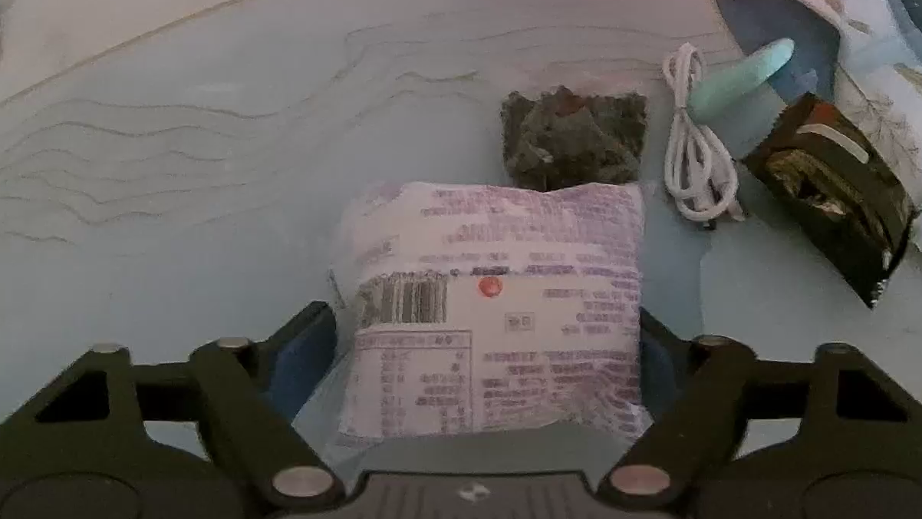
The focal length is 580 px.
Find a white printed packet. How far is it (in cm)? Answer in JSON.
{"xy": [492, 309], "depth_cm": 11.9}
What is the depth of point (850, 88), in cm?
22.1
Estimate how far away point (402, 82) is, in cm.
21.7
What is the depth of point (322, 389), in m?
0.149
